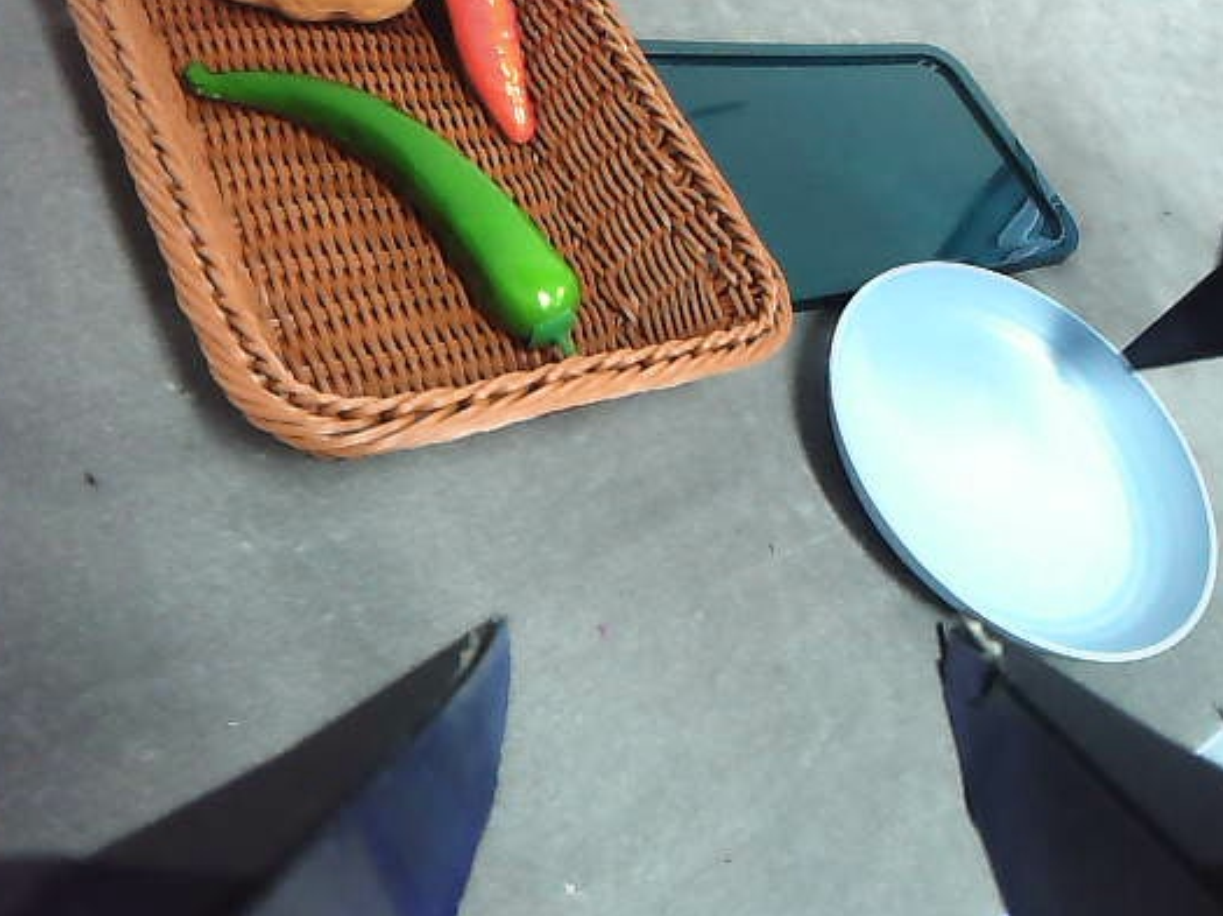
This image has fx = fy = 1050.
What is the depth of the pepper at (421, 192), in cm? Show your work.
Actual size ~ 14.3 cm
Edges: (260, 70), (576, 309)
Apparent size = sqrt((576 - 260)**2 + (309 - 70)**2) = 396 px
Distance = focal length * actual size / apparent size = 1050 * 14.3 / 396 = 37.9 cm
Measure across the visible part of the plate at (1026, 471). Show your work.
Actual size ~ 19.1 cm
Edges: (854, 299), (1187, 632)
Apparent size = sqrt((1187 - 854)**2 + (632 - 299)**2) = 471 px
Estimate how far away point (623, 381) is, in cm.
32.8
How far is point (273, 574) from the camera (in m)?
0.31
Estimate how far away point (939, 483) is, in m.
0.45
